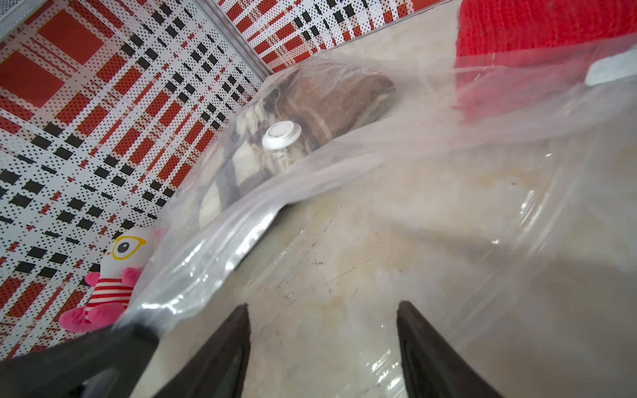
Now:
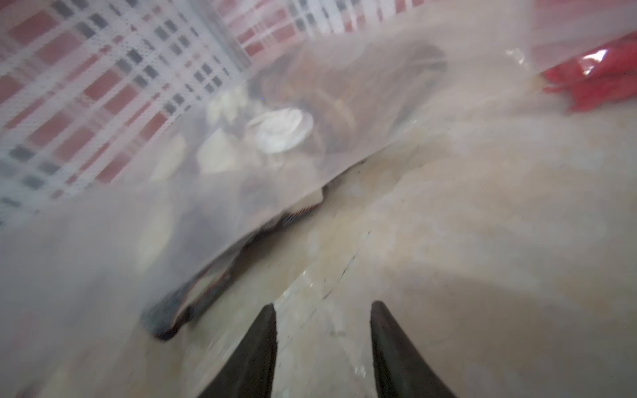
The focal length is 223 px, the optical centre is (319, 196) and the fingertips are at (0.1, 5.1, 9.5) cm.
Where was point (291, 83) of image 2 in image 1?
[293, 102]
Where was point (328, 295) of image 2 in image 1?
[315, 243]
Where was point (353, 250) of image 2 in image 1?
[331, 217]
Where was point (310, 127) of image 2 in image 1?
[300, 132]
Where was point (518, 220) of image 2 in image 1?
[422, 194]
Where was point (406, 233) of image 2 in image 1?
[361, 205]
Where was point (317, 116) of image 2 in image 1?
[305, 127]
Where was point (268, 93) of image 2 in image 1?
[279, 110]
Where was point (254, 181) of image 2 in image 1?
[268, 172]
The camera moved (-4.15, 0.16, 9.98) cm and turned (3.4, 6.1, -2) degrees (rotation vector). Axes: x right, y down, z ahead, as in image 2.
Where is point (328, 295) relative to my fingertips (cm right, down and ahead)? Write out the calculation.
In image 1: (315, 243)
Lens distortion: small
Without the rotation = (315, 243) rotated by (-3.4, -6.1, 2) degrees = (289, 257)
Disparity in x = 289 - 328 = -39 px
Pixels from centre = 289 - 319 = -30 px
Depth = (focal length × move right - pixels from centre × move ahead) / disparity = (223 × (-4.15) - (-30) × 9.98) / (-39) = (-925.45 - (-299.4)) / (-39) = -626.05 / (-39) = 16.1 cm
Right of the camera ≈ 0.6 cm
Down from the camera ≈ 6.7 cm
From the fingertips = (right, down, depth) - fingertips = (0.6, 6.7, 16.1) - (0.1, 5.1, 9.5) = (0.5, 1.6, 6.6) cm
Would the fingertips close on that exact spot? no
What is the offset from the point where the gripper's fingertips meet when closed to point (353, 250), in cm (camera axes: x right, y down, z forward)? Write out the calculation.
In image 1: (331, 217)
Lens distortion: small
Without the rotation = (331, 217) rotated by (-3.4, -6.1, 2) degrees = (306, 230)
Disparity in x = 306 - 353 = -47 px
Pixels from centre = 306 - 319 = -13 px
Depth = (focal length × move right - pixels from centre × move ahead) / disparity = (223 × (-4.15) - (-13) × 9.98) / (-47) = (-925.45 - (-129.74)) / (-47) = -795.71 / (-47) = 16.9 cm
Right of the camera ≈ 2.6 cm
Down from the camera ≈ 3.8 cm
From the fingertips = (right, down, depth) - fingertips = (2.6, 3.8, 16.9) - (0.1, 5.1, 9.5) = (2.5, -1.3, 7.4) cm
Would the fingertips close on that exact spot? no
